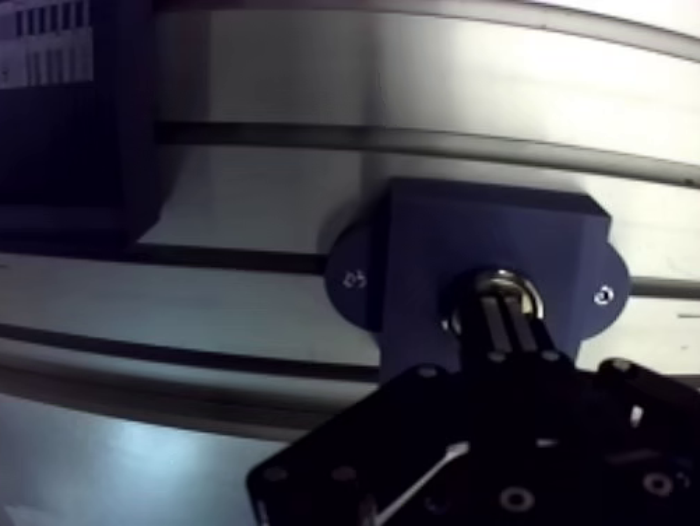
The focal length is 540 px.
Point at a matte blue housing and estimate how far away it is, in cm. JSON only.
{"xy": [422, 241], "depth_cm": 17.3}
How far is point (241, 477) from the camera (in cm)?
24.0
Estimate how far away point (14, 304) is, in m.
0.213
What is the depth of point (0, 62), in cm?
15.7
